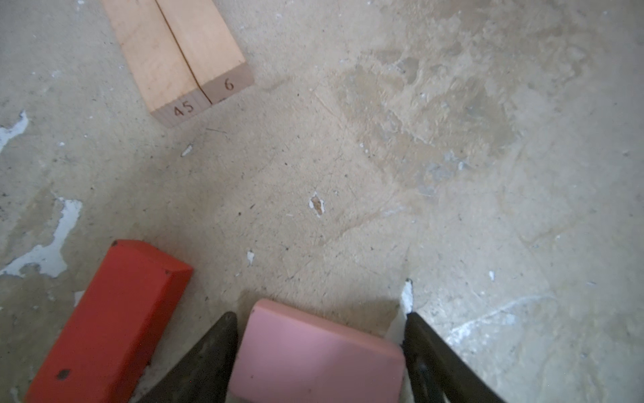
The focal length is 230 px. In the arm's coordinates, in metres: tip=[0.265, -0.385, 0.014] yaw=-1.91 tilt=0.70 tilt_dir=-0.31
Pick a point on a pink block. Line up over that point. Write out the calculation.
Pink block: at (314, 356)
Going straight down, the gripper lands at: (318, 329)
Gap right in the image ≈ -0.001 m
Gap up in the image ≈ -0.006 m
Image right, in the arm's axes = (cos(yaw), sin(yaw)) = (cos(-1.91), sin(-1.91)) = (-0.333, -0.943)
Image up, in the arm's axes = (-sin(yaw), cos(yaw)) = (0.943, -0.333)
Move = gap right × image right + gap up × image up = -0.001 × (-0.333, -0.943) + (-0.006) × (0.943, -0.333) = (-0.005, 0.003) m
Target = tip + move = (0.265, -0.385) + (-0.005, 0.003) = (0.260, -0.382) m
Length of the move = √((-0.005)² + 0.003²) = 0.006 m
Lined up already (within 0.02 m)? 0.006 < 0.02, so yes
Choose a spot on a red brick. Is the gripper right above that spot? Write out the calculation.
Red brick: at (111, 314)
Going straight down, the gripper lands at: (318, 329)
Gap right in the image ≈ -0.080 m
Gap up in the image ≈ 0.008 m
Image right, in the arm's axes = (cos(yaw), sin(yaw)) = (cos(-1.91), sin(-1.91)) = (-0.333, -0.943)
Image up, in the arm's axes = (-sin(yaw), cos(yaw)) = (0.943, -0.333)
Move = gap right × image right + gap up × image up = -0.080 × (-0.333, -0.943) + 0.008 × (0.943, -0.333) = (0.034, 0.073) m
Target = tip + move = (0.265, -0.385) + (0.034, 0.073) = (0.299, -0.312) m
Length of the move = √(0.034² + 0.073²) = 0.081 m
Lined up (within 0.02 m)? 0.081 ≥ 0.02, so no
